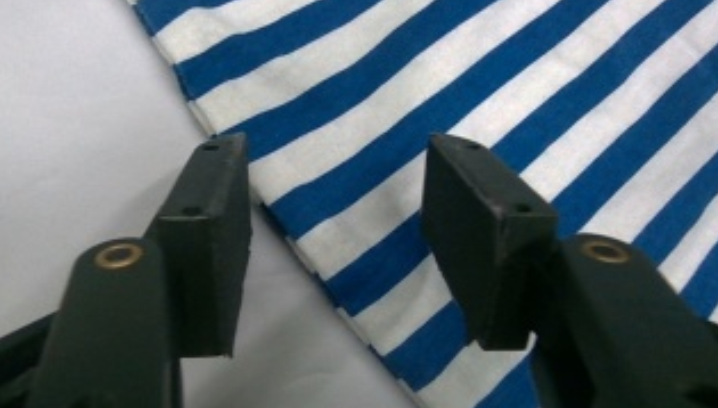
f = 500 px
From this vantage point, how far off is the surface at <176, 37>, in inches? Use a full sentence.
Measured from the camera, the surface at <176, 37> is 4.5 in away.

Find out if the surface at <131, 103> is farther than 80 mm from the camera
Yes

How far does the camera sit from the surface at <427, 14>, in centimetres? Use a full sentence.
Along the camera's viewing axis, the surface at <427, 14> is 13.3 cm out.

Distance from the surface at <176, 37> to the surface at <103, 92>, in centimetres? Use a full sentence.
The distance separating the surface at <103, 92> and the surface at <176, 37> is roughly 2.2 cm.

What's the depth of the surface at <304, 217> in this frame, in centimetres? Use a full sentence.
The camera sees the surface at <304, 217> at a depth of 11.0 cm.

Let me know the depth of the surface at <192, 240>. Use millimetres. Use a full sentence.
In camera coordinates, the surface at <192, 240> has a depth of 71 mm.

